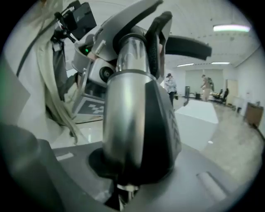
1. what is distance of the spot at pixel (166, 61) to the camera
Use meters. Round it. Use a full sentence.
In camera coordinates, the spot at pixel (166, 61) has a depth of 3.6m.
